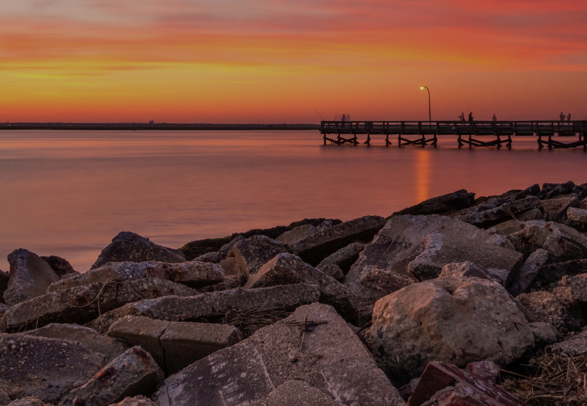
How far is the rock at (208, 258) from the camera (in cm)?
624.6
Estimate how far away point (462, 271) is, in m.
3.629
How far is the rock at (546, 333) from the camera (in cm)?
316.8
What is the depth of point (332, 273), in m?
5.281
